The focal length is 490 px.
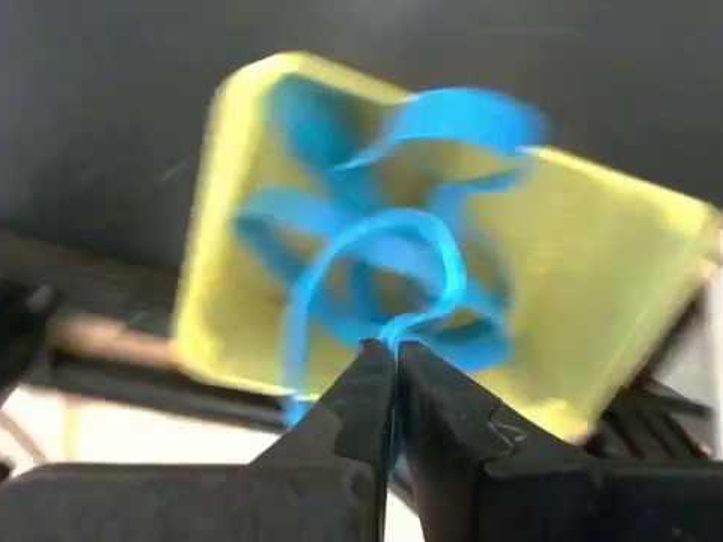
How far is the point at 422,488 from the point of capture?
81 mm

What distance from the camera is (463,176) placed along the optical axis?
218 millimetres

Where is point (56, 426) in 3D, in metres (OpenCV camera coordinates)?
(-0.170, 0.087, 0.265)

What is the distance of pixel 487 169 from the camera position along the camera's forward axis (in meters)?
0.215

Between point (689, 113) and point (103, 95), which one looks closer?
point (103, 95)

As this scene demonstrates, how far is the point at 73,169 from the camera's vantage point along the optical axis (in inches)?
8.75

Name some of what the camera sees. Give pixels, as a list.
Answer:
- blue rubber band [375, 261]

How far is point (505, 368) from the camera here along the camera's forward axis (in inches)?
9.87

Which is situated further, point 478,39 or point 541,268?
point 541,268

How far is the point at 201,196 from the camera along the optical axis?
234 millimetres

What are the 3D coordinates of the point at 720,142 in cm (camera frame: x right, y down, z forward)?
(18.0, -6.5, 24.7)

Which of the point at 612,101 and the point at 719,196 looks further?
the point at 719,196

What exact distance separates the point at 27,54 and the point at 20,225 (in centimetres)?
8.0

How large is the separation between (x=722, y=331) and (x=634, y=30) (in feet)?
0.497

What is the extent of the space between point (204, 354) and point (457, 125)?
0.442 feet

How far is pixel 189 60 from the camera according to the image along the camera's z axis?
206 mm

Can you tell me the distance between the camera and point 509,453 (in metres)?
0.059

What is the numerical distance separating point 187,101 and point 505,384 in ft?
0.658
